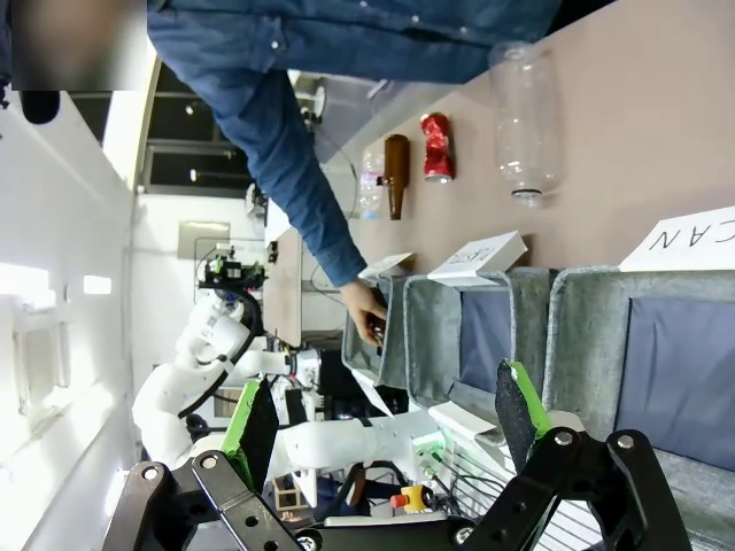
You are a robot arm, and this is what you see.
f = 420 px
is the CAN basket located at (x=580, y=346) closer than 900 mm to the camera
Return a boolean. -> true
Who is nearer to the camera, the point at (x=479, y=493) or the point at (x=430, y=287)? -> point at (x=430, y=287)
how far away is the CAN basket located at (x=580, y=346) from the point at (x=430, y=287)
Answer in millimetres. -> 322
